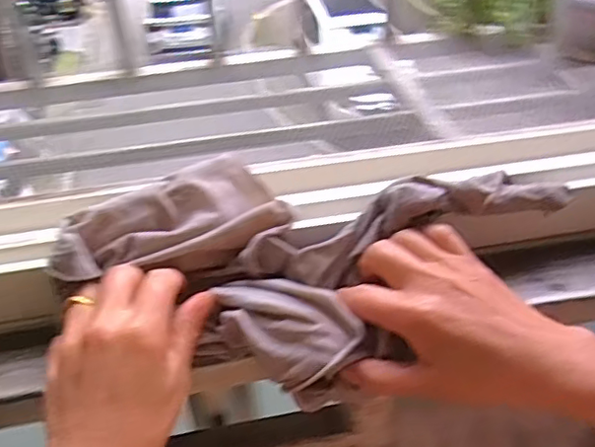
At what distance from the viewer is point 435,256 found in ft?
1.06

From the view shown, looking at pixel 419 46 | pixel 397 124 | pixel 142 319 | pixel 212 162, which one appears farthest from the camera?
pixel 419 46

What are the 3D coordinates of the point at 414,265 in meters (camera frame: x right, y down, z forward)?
(0.064, 0.024, 0.311)

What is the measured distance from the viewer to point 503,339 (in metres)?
0.28

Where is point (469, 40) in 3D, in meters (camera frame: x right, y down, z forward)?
(0.240, -0.253, 0.805)

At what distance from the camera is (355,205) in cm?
36.2

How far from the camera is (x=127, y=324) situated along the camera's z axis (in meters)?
0.29

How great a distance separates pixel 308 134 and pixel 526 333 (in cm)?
42.2

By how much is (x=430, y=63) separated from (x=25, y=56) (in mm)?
549

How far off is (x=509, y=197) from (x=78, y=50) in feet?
1.94

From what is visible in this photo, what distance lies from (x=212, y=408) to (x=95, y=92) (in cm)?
43.9

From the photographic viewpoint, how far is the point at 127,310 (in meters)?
0.30

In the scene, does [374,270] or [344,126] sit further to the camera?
[344,126]

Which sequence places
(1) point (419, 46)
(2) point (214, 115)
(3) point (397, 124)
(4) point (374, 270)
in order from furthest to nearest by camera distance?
(1) point (419, 46) → (2) point (214, 115) → (3) point (397, 124) → (4) point (374, 270)

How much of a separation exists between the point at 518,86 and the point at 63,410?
0.63 m

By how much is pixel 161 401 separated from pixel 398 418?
8.23 inches

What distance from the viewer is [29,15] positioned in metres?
0.70

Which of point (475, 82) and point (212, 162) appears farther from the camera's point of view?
point (475, 82)

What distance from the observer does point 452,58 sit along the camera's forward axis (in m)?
0.82

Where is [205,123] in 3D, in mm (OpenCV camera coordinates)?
(-112, -121, 700)

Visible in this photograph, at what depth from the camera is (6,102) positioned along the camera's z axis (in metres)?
0.70

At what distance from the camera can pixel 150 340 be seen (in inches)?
11.23

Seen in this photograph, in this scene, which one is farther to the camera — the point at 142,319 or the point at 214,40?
the point at 214,40
